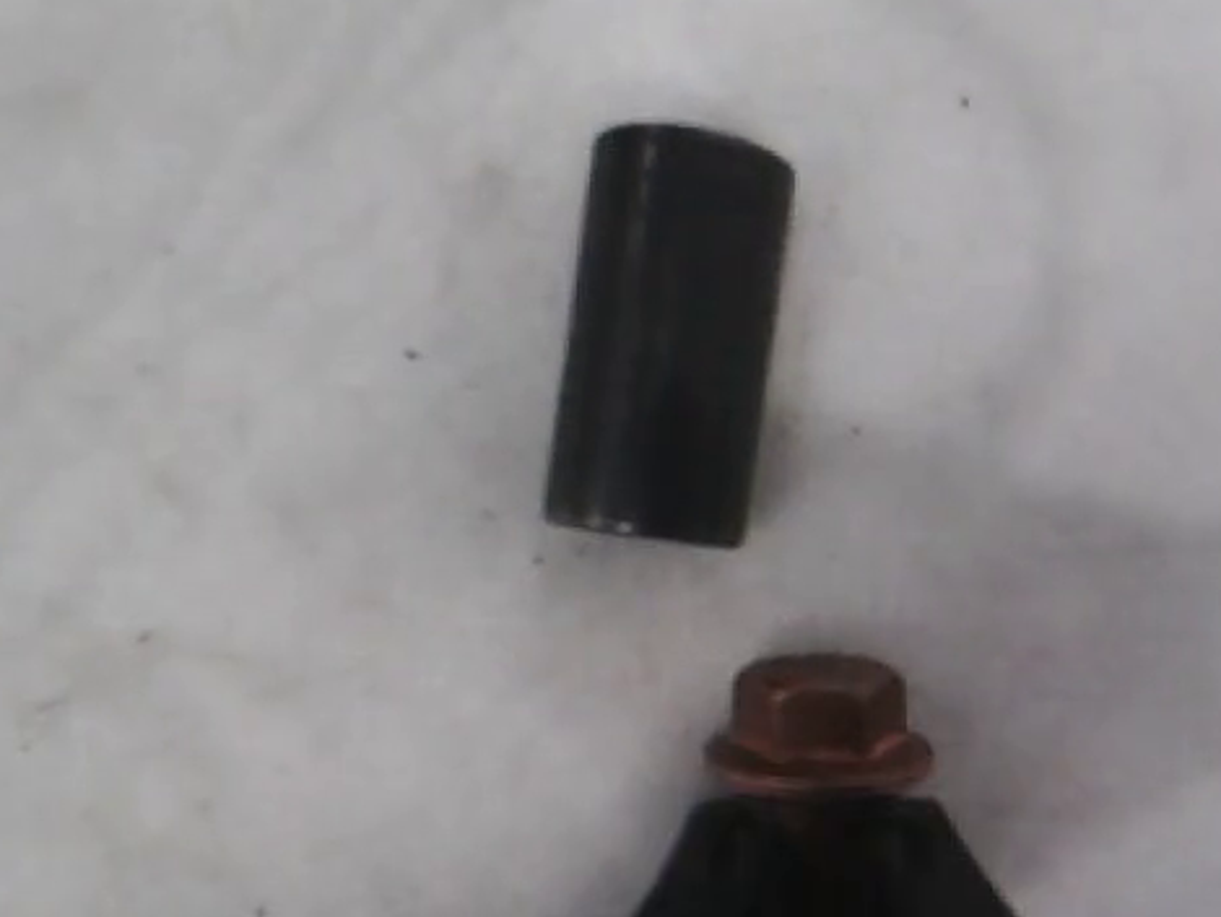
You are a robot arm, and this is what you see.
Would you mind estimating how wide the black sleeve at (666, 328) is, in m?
about 0.017 metres
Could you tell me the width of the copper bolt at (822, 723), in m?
about 0.016 metres
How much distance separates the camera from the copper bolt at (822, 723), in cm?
about 11.1 centimetres
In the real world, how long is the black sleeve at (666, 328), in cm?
about 3.4 centimetres
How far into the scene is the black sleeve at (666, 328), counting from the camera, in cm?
about 10.5 centimetres
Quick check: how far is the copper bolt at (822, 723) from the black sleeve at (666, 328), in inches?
about 1.4 inches
